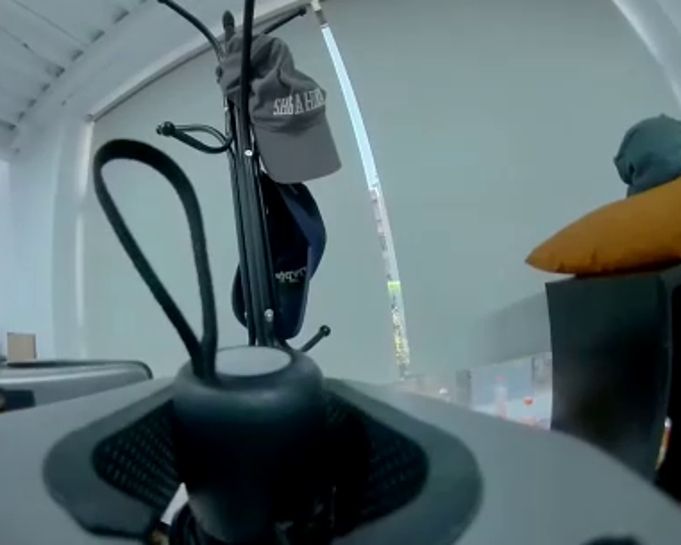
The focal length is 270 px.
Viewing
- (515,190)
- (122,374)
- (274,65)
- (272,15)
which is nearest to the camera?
(122,374)

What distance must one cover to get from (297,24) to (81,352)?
220.3 cm

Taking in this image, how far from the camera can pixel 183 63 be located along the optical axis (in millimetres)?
1102

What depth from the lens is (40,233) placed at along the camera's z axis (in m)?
1.005

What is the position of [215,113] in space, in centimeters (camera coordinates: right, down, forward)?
(-56.5, -76.7, 106.3)

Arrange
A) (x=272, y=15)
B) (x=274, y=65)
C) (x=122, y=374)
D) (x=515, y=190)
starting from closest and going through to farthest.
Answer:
(x=122, y=374) → (x=274, y=65) → (x=515, y=190) → (x=272, y=15)

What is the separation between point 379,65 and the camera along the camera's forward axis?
0.968 m

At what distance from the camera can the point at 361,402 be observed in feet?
0.293

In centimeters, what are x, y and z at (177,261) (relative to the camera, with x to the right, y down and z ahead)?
(-71.9, -4.1, 105.8)

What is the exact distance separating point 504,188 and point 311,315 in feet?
2.703

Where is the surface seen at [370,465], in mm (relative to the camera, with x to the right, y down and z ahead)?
(13, 63, 82)

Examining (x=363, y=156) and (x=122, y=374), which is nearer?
(x=122, y=374)

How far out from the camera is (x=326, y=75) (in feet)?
3.277

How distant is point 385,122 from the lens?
0.965m

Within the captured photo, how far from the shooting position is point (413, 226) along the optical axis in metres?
0.946

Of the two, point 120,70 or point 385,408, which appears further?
point 120,70

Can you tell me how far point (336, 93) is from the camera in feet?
3.258

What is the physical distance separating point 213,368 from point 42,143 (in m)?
2.472

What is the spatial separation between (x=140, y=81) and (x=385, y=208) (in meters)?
1.625

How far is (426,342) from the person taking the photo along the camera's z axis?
3.055 ft

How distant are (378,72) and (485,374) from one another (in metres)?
1.199

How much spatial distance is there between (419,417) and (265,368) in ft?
0.169

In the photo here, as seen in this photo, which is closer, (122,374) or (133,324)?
(122,374)
